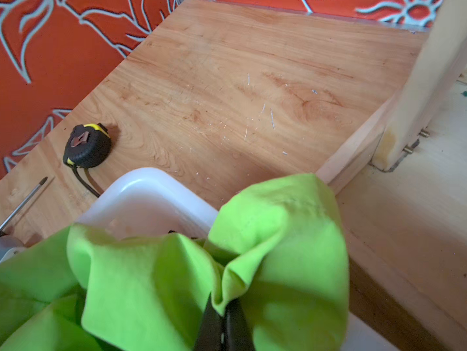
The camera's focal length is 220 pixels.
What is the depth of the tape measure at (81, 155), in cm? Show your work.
Real size ≈ 6.2 cm
Opposite edges: (64, 150), (103, 161)
Size in pixels = √((103 - 64)² + (161 - 150)²) = 41 px
Distance from the camera = focal length × real size / size in pixels = 220 × 6.2 / 41 = 33.3 cm
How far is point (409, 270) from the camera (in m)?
0.176
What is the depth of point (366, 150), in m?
0.192
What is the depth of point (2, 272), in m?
0.143
